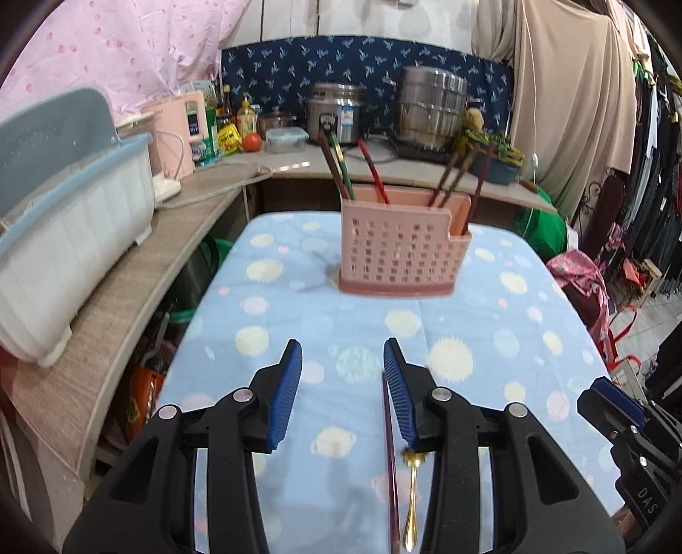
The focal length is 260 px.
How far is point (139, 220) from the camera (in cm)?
32.8
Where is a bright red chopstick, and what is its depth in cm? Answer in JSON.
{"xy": [361, 143], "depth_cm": 31.9}
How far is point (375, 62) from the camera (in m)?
0.892
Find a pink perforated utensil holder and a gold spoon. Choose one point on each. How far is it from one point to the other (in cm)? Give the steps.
Pink perforated utensil holder: at (399, 249), depth: about 33.7 cm
Gold spoon: at (413, 460), depth: about 20.8 cm
Gap across the image: about 22.1 cm
Depth gap = 33.7 - 20.8 = 12.9 cm
Straight-line distance = sqrt(gap across the image^2 + depth gap^2) = sqrt(22.1^2 + 12.9^2) = 25.6 cm
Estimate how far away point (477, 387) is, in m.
0.270
